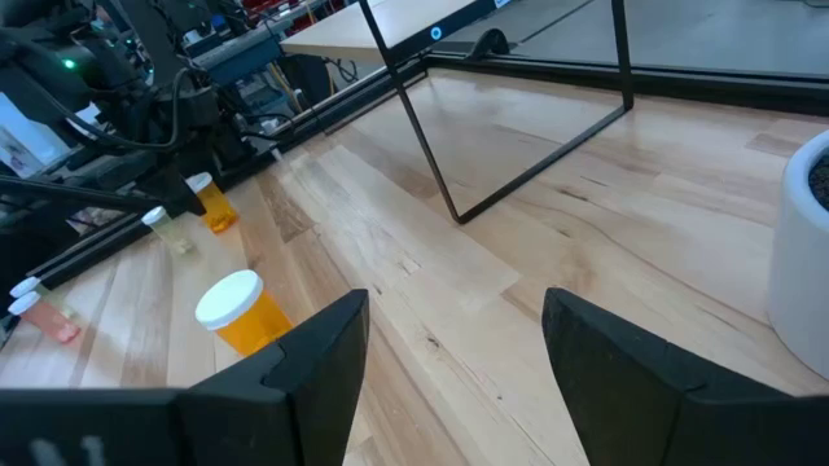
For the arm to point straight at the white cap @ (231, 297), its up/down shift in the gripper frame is 7.6 cm down.
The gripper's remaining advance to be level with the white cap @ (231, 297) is 14.0 cm.
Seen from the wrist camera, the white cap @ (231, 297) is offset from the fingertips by 13.1 cm left.
